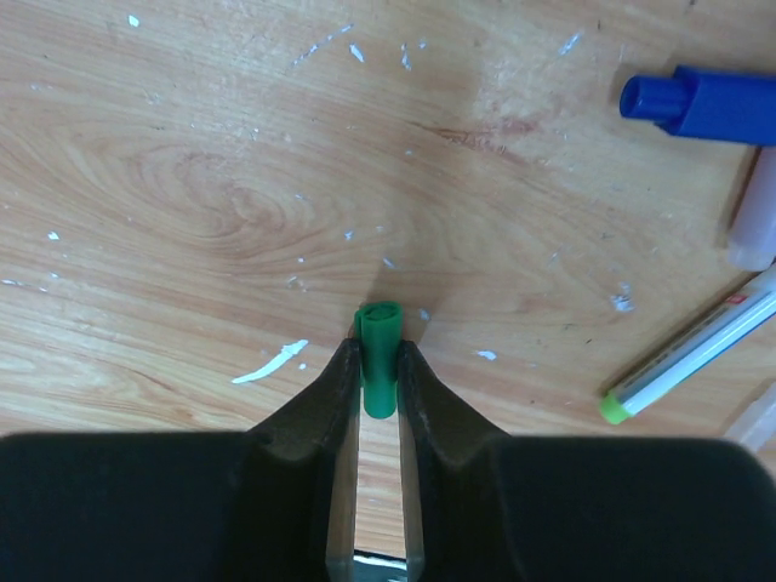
<question>what sideways move puts the gripper in line with the small green pen cap seen at (382,323)? Tell me briefly.</question>
<answer>Should be 6 millimeters to the right.</answer>
<question>How far ahead of the fingertips, along the approach axis, is the blue cap seen at (703,102)? Tell me briefly.</question>
<answer>The blue cap seen at (703,102) is 9 millimeters ahead.</answer>
<question>how far left or right do the fingers have to go to be in line with the blue cap seen at (703,102)
Tell me briefly.</question>
<answer>Best guess: 72 millimeters to the right.</answer>
<question>How far does the camera sit from the small green pen cap seen at (382,323)? Tell me briefly.</question>
<answer>That's 135 millimeters.</answer>
